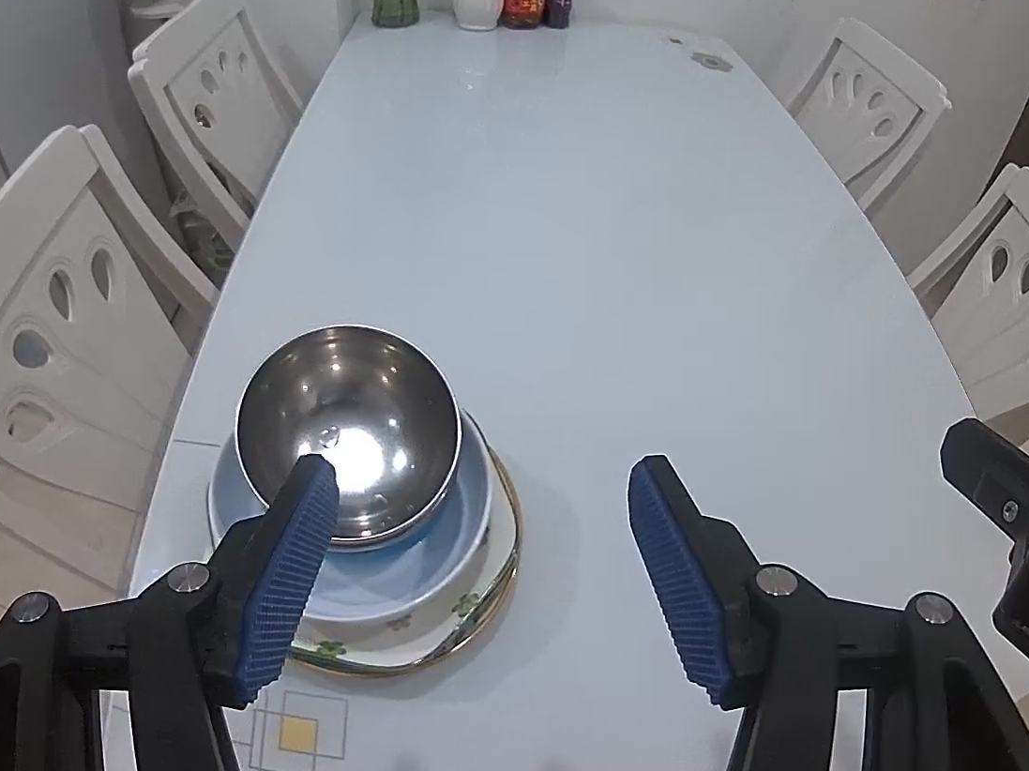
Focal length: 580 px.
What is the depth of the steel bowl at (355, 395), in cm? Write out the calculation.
True size ~ 11.5 cm
Edge pixels: (255, 374), (447, 490)
Size in pixels = sqrt((447 - 255)**2 + (490 - 374)**2) = 224 px
Depth = focal length * true size / size in pixels = 580 * 11.5 / 224 = 29.8 cm
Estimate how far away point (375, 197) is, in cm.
57.7
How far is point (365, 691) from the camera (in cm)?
28.8
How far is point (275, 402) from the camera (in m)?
0.29
